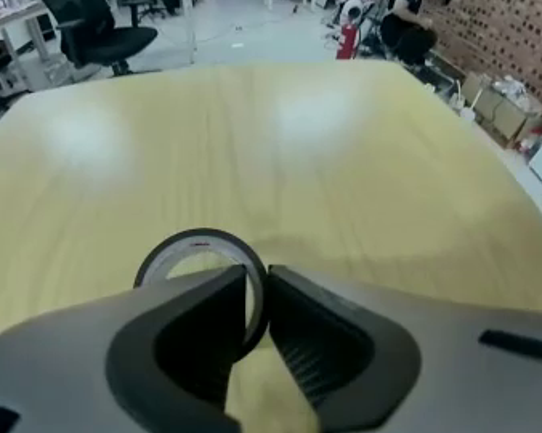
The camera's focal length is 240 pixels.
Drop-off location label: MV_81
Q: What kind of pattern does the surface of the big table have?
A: Wood grain
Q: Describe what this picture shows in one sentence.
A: A gripper with dark fingertips is at a roll of black tape standing on a light wooden table, with a cluttered room behind it.
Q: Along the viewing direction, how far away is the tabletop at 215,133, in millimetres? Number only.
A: 255
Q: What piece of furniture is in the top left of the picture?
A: A black office chair
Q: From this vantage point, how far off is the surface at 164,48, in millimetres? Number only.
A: 2053
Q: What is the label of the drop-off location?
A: MV_81
